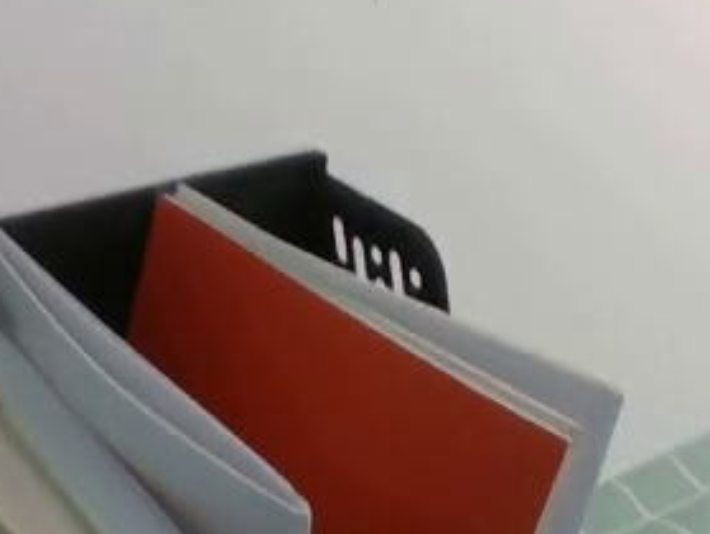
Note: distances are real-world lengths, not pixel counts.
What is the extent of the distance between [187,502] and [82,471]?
34mm

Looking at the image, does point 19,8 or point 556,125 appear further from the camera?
point 556,125

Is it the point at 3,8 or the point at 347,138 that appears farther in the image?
the point at 347,138

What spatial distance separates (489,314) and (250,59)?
0.771 feet

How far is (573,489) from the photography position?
48.3cm

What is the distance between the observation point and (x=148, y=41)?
60.9 cm

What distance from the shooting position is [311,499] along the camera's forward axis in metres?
0.545

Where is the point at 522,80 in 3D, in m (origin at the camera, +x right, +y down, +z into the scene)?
(0.081, -0.090, 0.758)

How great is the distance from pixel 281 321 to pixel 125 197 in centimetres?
11.1

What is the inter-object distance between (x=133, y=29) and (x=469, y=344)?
195 mm

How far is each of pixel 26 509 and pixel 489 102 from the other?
37.8cm

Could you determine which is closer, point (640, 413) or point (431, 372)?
point (431, 372)

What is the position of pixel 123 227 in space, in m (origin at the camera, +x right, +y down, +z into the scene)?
(-0.093, -0.016, 0.620)

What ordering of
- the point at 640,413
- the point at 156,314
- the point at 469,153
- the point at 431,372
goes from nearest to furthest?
the point at 431,372 → the point at 156,314 → the point at 469,153 → the point at 640,413

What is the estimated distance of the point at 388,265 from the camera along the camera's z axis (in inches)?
24.65

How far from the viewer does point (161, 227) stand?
59.8cm

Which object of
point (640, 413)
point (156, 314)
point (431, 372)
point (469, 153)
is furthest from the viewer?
point (640, 413)

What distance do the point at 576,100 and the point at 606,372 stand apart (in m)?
0.194

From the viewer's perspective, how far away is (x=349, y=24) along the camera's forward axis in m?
0.672

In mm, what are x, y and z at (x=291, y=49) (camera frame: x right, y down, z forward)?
(-27, -91, 656)

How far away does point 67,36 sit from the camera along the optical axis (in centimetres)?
58.5

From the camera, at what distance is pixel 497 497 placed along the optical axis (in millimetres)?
481

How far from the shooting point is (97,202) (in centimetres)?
61.5
